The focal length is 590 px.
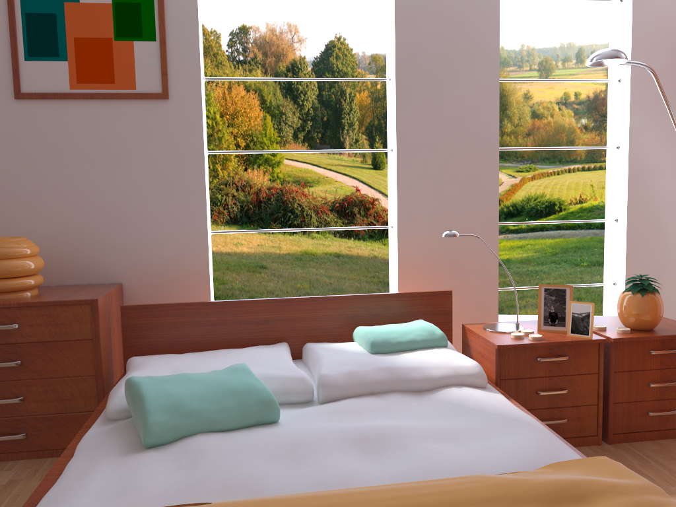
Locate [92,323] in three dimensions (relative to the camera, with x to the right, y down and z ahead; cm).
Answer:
(-95, 27, 226)

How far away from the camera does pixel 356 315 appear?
2566 mm

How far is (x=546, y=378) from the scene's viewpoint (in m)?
2.24

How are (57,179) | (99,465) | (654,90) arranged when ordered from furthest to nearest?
(654,90) > (57,179) > (99,465)

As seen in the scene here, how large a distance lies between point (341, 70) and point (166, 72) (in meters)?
2.41

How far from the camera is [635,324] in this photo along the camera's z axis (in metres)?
2.34

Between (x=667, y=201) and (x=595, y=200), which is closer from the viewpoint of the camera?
(x=667, y=201)

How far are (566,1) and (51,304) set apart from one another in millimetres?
4335

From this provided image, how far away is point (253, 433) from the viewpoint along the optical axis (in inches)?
66.3

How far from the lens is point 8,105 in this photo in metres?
2.52

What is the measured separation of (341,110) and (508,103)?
1358 millimetres

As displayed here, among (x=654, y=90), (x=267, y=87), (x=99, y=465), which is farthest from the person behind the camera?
(x=267, y=87)

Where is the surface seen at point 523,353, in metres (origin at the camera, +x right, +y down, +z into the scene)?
(0.70, 0.38, 2.21)

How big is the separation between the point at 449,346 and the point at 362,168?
277 centimetres

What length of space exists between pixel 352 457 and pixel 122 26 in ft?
6.81

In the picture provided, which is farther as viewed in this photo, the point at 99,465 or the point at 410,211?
the point at 410,211

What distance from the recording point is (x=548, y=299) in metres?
2.37

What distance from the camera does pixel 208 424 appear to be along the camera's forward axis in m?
1.68

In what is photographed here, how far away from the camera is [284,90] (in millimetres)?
4715

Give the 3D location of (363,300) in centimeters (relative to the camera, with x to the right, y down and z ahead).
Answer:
(11, 20, 256)

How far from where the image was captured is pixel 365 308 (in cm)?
257

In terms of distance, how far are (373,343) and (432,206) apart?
0.90m

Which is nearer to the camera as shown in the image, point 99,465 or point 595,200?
point 99,465
